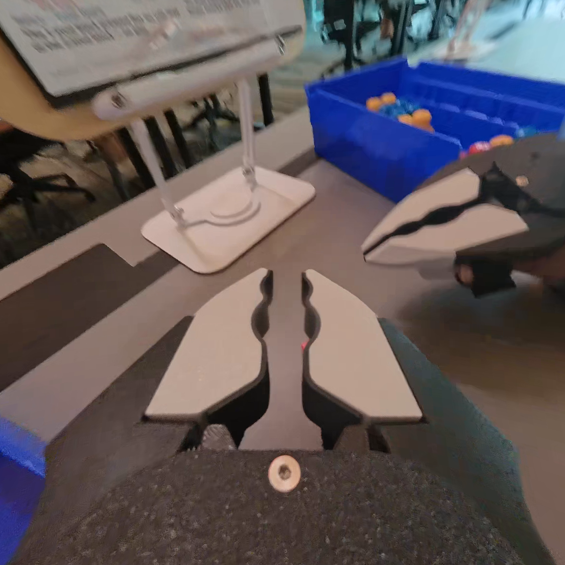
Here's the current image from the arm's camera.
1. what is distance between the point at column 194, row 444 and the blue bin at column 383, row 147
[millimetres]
roughly 375 millimeters
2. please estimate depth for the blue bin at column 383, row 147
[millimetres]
336 millimeters from the camera.
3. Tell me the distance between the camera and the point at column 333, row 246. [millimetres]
I'd say 324 millimeters.
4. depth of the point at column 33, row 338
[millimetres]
It's about 282 millimeters away.
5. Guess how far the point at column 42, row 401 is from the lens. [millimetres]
Depth: 235 millimeters.
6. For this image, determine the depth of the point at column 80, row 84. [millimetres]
Maybe 210 millimeters.
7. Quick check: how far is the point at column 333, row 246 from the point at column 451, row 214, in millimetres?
Approximately 150 millimeters.
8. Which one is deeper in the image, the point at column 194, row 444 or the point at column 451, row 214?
Looks like the point at column 451, row 214.
